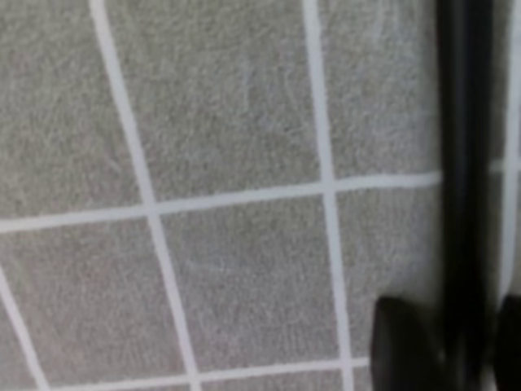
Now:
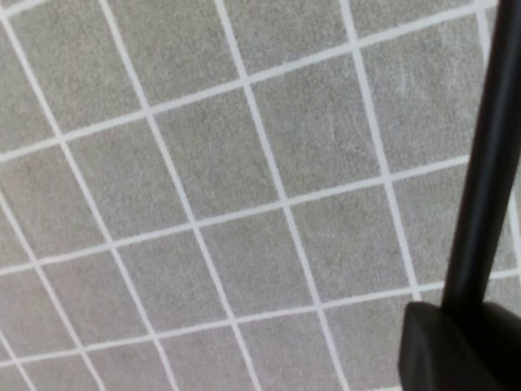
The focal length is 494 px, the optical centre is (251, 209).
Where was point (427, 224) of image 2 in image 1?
[381, 267]
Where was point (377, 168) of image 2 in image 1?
[315, 167]
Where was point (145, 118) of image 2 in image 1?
out of view
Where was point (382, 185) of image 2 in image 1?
[319, 197]
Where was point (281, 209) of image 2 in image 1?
[143, 219]
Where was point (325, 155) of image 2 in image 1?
[229, 135]
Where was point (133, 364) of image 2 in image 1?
out of view
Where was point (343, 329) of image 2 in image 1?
out of view
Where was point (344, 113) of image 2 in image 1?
[271, 62]
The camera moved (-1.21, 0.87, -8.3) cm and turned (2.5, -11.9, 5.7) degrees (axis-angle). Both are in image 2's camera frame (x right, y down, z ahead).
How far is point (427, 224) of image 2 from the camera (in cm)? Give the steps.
Match in image 1: (381, 267)
Lens distortion: small
Without the rotation = (381, 267) rotated by (-2.5, 11.9, -5.7) degrees = (507, 275)
Disparity in x = 507 - 427 = 80 px
Pixels from centre = 507 - 251 = 256 px
Depth = (focal length * move right - pixels from centre * move ahead) / disparity = (494 * (-1.21) - 256 * (-8.3)) / 80 = (-597.74 - (-2124.8)) / 80 = 1527.06 / 80 = 19.1 cm
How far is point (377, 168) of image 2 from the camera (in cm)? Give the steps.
Match in image 1: (315, 167)
Lens distortion: small
Without the rotation = (315, 167) rotated by (-2.5, 11.9, -5.7) degrees = (420, 175)
Disparity in x = 420 - 377 = 43 px
Pixels from centre = 420 - 251 = 169 px
Depth = (focal length * move right - pixels from centre * move ahead) / disparity = (494 * (-1.21) - 169 * (-8.3)) / 43 = (-597.74 - (-1402.7)) / 43 = 804.96 / 43 = 18.7 cm
